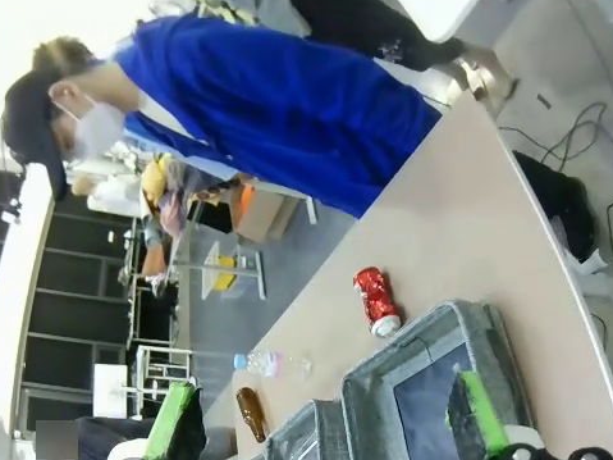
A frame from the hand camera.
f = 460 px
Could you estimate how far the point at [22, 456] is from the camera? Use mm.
4412 millimetres
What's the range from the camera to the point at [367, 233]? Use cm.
88.3 centimetres
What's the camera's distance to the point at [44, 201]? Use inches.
234.9 inches
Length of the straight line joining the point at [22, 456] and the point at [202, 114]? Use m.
5.700 metres
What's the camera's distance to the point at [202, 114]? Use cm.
80.6 centimetres
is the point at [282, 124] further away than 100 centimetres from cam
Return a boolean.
false
